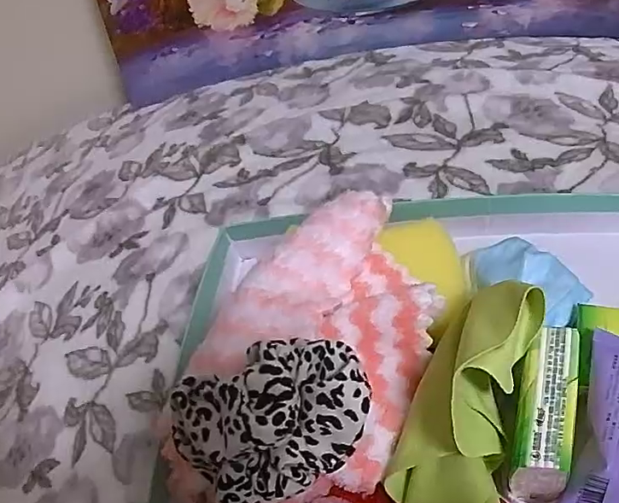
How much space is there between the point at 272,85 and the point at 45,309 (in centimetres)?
31.2

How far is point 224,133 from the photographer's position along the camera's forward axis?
0.503 meters

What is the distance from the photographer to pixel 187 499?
22.6cm

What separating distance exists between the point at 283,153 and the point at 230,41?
222 millimetres

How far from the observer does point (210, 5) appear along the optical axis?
0.547 m

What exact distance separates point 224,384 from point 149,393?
14.2 cm

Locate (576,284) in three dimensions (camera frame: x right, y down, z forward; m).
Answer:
(0.135, 0.013, 0.243)

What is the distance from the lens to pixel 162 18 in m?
0.561

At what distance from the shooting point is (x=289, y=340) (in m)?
0.218

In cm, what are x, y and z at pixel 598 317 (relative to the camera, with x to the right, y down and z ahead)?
(13.7, 2.7, 22.1)

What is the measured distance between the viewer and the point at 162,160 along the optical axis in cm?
50.5

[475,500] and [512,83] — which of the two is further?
[512,83]

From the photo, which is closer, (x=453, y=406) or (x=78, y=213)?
(x=453, y=406)

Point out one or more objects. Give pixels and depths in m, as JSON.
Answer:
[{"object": "leopard scrunchie", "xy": [271, 425], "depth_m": 0.175}, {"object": "pink knitted cloth", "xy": [323, 293], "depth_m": 0.238}, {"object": "green cloth", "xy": [468, 386], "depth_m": 0.178}]

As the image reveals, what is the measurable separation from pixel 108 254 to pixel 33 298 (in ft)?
0.273

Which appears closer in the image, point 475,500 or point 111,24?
point 475,500

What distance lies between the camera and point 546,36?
1.646 feet

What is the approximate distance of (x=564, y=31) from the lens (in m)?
0.493
